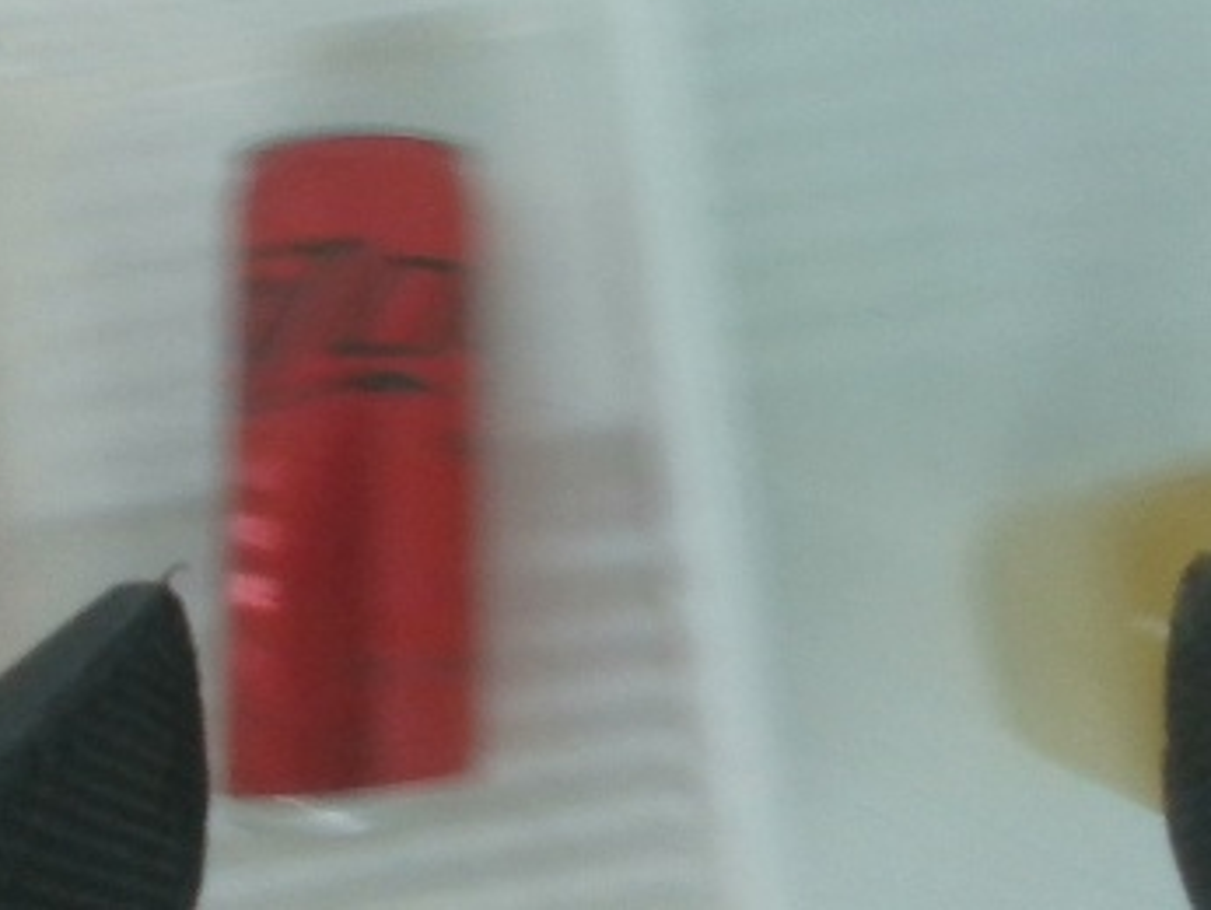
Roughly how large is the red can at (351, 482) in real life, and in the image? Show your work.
Real size: about 13.2 cm
Endpoints: (351, 138), (351, 789)
Apparent size = 789 - 138 = 651 px
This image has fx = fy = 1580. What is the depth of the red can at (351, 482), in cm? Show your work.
Distance from the camera = focal length * real size / apparent size = 1580 * 13.2 / 651 = 32.0 cm
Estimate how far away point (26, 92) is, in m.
0.394
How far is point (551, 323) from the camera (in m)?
0.391
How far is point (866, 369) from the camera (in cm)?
39.5
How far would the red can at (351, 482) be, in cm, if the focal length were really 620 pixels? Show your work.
Distance from the camera = focal length * real size / apparent size = 620 * 13.2 / 651 = 12.6 cm
